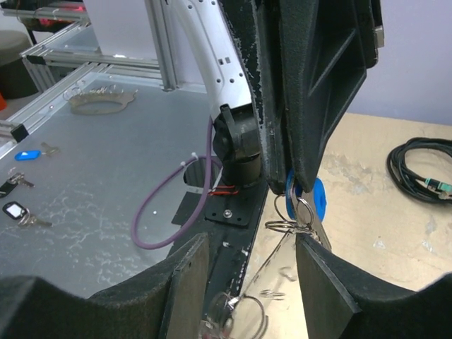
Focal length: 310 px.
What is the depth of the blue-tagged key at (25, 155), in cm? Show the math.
Real size ≈ 4.8 cm
Endpoints: (15, 156), (40, 154)
Size in the image = √((40 - 15)² + (156 - 154)²) = 25 px
Depth = focal length · real size / size in the image = 310 · 4.8 / 25 = 59.5 cm
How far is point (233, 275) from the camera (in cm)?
41.5
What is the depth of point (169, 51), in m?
0.697
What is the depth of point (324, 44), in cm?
13.8
